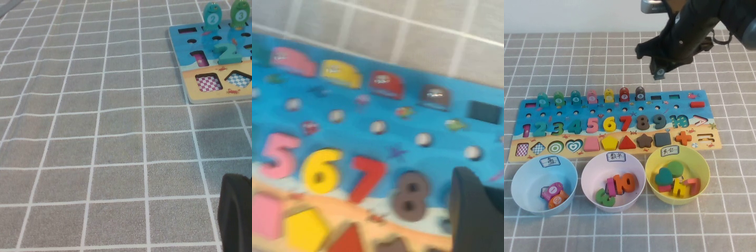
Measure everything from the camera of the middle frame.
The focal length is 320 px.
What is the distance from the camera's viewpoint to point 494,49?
9.95 inches

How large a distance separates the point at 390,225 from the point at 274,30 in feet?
0.643

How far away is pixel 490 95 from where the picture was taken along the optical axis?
9.71 inches

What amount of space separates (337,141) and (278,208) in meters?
0.075

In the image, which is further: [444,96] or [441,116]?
[441,116]

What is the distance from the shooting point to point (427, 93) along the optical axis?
22.0cm

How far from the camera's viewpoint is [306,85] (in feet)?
0.891

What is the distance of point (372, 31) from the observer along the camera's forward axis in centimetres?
27.1

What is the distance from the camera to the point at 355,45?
0.894 feet

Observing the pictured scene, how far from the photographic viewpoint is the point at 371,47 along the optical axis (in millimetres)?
270

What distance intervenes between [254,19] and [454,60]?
18.0cm

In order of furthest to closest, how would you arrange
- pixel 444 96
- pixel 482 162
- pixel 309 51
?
pixel 309 51, pixel 482 162, pixel 444 96

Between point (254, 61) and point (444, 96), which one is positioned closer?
point (444, 96)

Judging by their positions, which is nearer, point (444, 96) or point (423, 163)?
point (444, 96)

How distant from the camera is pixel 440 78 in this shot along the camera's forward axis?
0.829ft

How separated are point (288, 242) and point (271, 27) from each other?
187 mm

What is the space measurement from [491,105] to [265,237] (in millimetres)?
216

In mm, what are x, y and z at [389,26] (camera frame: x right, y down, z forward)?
(10, -84, 269)

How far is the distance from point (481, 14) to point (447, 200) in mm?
151

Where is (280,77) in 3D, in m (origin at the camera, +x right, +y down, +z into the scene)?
(-0.084, -0.042, 0.276)

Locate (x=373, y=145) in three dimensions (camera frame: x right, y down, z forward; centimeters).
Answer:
(-0.4, 1.6, 26.0)

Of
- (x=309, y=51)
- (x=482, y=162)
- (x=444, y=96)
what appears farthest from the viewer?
(x=309, y=51)

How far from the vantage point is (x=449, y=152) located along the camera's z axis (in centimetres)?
24.9
